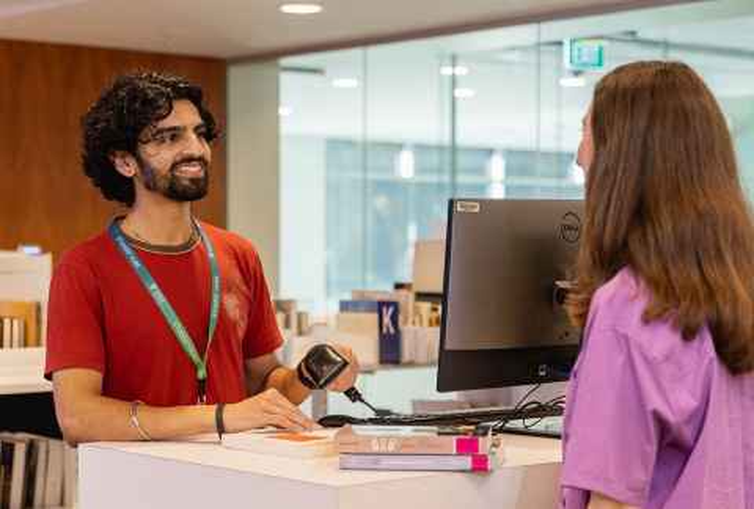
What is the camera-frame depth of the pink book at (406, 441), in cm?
229.3
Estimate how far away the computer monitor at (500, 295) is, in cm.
286.1
